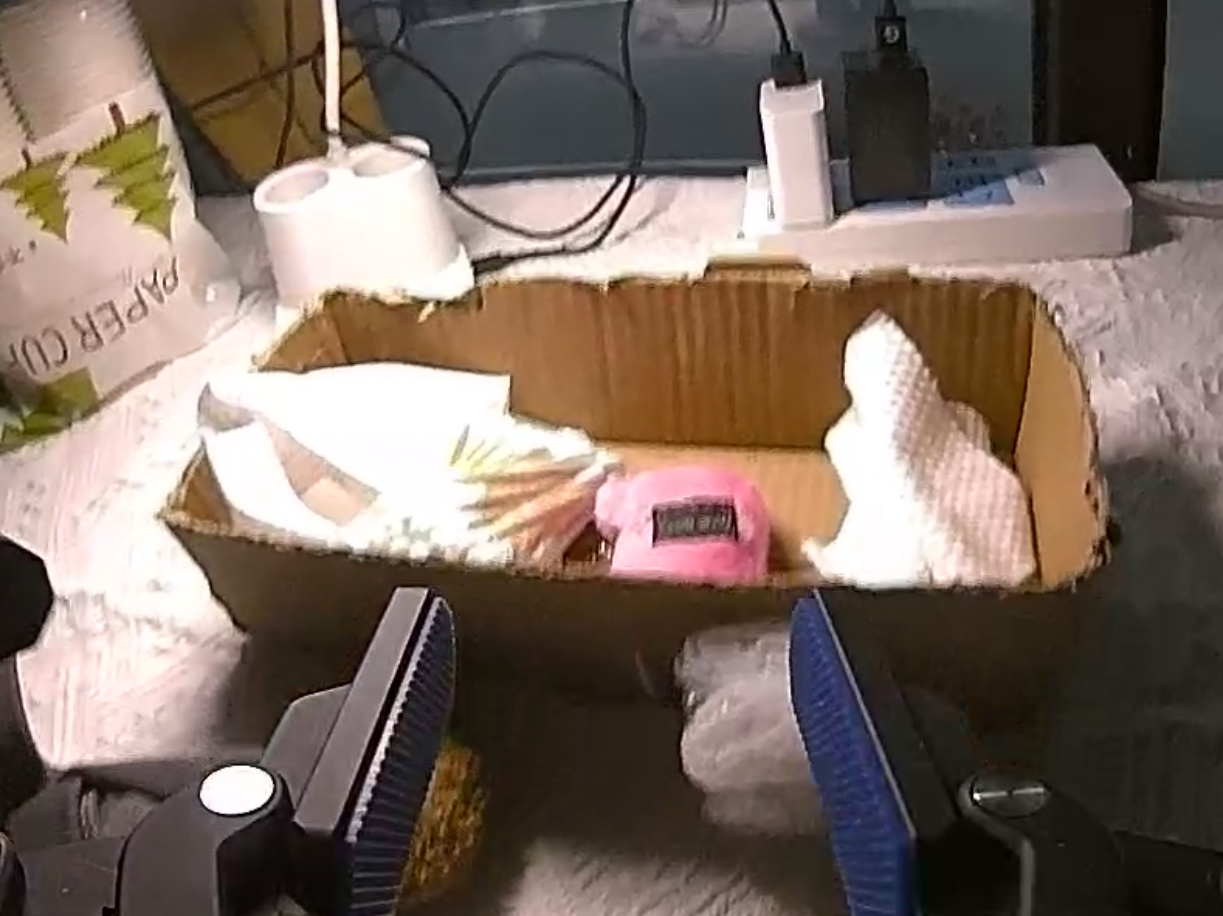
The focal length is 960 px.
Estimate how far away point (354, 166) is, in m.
0.461
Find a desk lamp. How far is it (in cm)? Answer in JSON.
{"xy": [363, 216], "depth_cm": 44.2}
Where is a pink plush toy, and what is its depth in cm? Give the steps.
Location: (690, 524)
Edges: (597, 524), (768, 524)
Span in the image = 768 − 597 = 171 px
Actual span ≈ 5.2 cm
Depth = focal length × actual span / span in the image = 960 × 5.2 / 171 = 29.2 cm
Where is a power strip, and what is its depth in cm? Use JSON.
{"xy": [1061, 202], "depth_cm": 41.0}
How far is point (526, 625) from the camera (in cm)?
24.0
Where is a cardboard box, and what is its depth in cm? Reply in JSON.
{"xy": [724, 363], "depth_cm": 32.8}
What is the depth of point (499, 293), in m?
0.338
